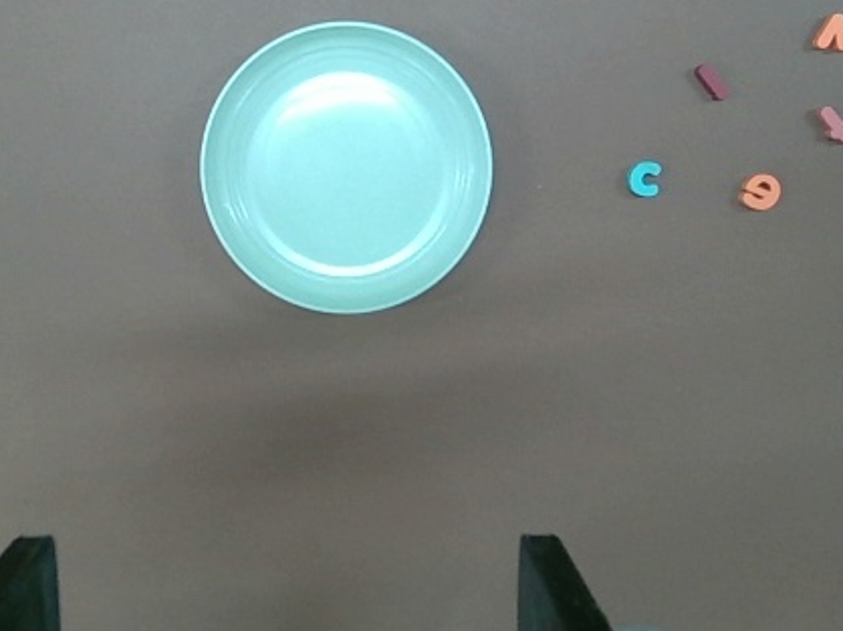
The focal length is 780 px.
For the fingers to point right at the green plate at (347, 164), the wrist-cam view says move up.
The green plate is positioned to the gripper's right.
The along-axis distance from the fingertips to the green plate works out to 39 cm.
